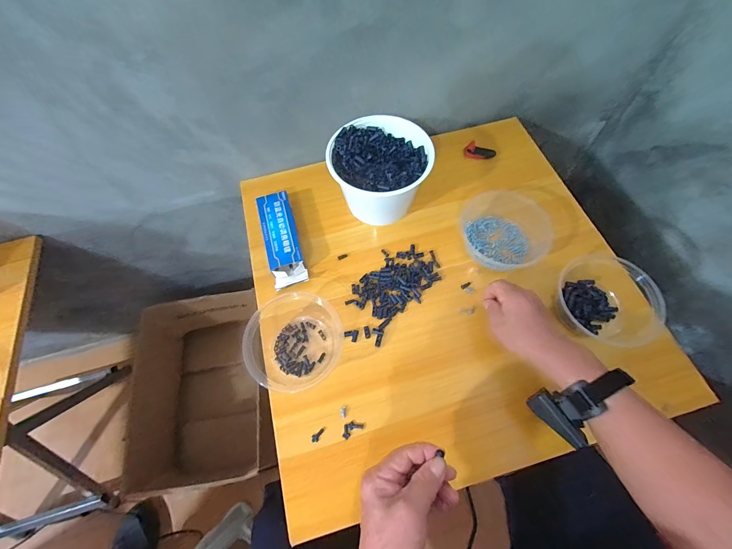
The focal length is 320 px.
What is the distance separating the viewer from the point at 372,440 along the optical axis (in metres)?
0.43

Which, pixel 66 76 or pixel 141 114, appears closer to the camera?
pixel 66 76

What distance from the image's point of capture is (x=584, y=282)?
1.643 feet

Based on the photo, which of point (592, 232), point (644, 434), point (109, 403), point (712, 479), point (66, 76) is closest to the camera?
point (712, 479)

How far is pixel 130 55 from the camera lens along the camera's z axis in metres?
0.41

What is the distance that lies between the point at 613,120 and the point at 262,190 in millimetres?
805

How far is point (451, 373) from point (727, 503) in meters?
0.27

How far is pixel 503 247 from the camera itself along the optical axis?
1.793 feet

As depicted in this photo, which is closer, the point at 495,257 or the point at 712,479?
the point at 712,479

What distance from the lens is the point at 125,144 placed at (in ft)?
1.69

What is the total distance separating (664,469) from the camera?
0.950ft

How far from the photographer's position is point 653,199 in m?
0.72

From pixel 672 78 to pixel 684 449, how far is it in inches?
27.10

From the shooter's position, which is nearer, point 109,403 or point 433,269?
point 433,269

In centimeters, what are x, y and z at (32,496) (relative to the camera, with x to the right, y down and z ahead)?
(-88.9, 59.1, 85.4)

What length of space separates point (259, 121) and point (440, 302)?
42.8 centimetres

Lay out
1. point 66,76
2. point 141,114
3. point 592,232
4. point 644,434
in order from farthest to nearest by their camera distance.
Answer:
point 592,232 → point 141,114 → point 66,76 → point 644,434

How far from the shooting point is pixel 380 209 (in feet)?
1.86

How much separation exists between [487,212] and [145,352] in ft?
2.91

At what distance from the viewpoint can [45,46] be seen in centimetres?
38.3

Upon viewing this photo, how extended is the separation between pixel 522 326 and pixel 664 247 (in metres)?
0.60

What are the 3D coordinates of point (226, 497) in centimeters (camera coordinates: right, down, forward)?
(-41.1, 65.5, 94.2)

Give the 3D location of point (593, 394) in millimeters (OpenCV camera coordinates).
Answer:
(245, 130, 344)
